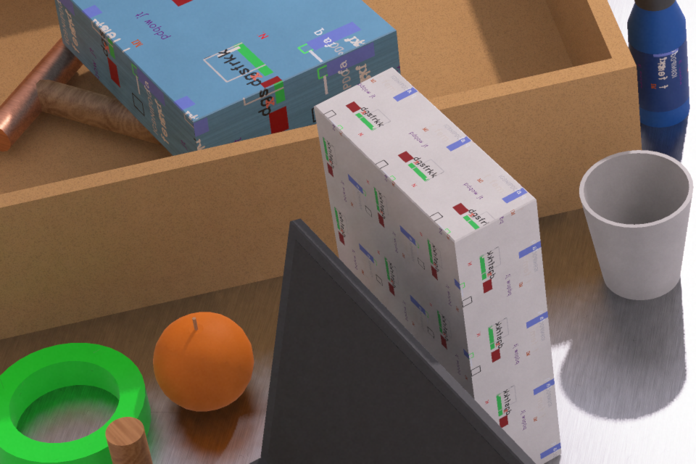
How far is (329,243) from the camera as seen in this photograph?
2.013 metres

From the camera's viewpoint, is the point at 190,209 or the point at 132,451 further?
the point at 190,209

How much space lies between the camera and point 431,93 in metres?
2.146

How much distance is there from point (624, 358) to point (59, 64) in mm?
524

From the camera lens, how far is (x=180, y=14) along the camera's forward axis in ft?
6.901

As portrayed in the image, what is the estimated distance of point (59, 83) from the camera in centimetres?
216.3

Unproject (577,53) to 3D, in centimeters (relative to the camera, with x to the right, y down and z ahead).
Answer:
(17.0, -13.2, 211.4)

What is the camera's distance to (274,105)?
80.32 inches

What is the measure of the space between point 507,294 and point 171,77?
401mm

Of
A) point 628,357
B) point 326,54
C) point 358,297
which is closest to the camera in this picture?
point 358,297

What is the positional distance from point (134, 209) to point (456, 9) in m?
0.380

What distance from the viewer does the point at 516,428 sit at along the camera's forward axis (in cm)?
182.9

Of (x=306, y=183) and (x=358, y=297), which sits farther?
(x=306, y=183)

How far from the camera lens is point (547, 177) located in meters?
2.013

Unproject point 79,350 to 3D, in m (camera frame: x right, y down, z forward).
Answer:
(-0.185, 0.081, 1.960)

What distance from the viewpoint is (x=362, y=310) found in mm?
1724

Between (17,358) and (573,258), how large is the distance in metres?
0.396
